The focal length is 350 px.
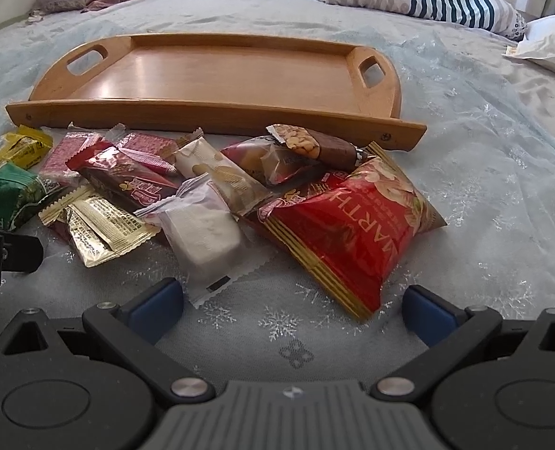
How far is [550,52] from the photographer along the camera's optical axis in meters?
0.668

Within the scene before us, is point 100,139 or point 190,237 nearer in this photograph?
point 190,237

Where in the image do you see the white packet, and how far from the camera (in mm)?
(203, 230), 161 mm

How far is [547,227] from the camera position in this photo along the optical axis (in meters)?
0.193

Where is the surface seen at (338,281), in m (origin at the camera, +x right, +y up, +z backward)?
(0.026, -0.024, -0.149)

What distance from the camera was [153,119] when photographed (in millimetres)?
258

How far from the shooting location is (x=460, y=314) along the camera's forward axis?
9.2 centimetres

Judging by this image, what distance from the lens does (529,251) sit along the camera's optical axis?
0.576 feet

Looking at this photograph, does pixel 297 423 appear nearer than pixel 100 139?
Yes

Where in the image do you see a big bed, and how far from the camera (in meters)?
[511, 163], 0.262 meters

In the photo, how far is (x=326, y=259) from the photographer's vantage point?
152 mm

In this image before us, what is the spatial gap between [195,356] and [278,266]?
0.188 ft

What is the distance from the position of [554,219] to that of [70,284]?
1.005 ft

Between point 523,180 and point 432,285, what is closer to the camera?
point 432,285

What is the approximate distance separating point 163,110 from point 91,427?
248 millimetres

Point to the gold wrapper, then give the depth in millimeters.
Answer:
[101, 225], 165 millimeters

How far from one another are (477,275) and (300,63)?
0.328 m

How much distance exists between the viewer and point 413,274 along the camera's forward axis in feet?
0.541

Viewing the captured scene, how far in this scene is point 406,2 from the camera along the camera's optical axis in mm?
1031

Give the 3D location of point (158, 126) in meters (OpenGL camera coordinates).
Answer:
(-0.095, 0.077, -0.262)

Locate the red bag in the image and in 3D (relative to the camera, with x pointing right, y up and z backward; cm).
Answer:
(353, 225), at (3.2, 0.0, -15.0)
